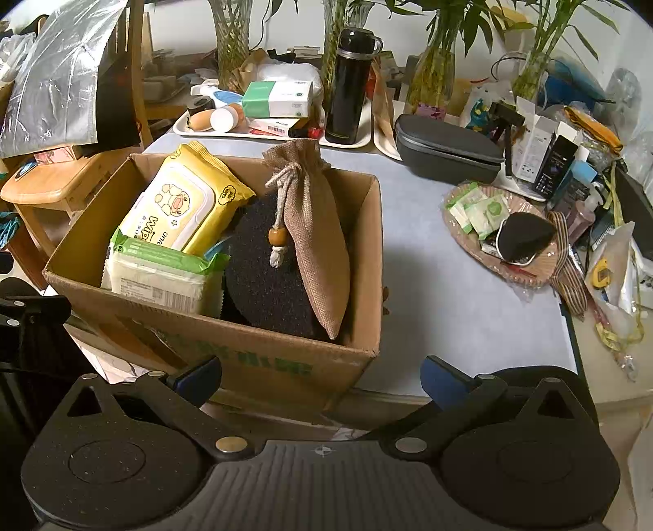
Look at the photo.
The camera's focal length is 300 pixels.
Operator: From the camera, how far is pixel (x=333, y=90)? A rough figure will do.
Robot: 48 centimetres
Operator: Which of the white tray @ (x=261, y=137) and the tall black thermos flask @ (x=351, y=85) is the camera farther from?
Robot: the white tray
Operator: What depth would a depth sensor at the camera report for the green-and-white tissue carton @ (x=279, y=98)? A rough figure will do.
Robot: 50 centimetres
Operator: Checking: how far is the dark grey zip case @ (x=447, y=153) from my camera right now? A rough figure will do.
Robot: 47 centimetres
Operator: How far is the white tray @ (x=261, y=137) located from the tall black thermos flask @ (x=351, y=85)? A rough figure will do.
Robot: 20 centimetres
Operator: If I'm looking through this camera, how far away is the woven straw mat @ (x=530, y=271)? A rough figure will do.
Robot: 41 centimetres
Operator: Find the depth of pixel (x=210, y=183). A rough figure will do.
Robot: 23 centimetres
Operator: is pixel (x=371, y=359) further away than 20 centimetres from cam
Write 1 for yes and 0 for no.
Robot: 0
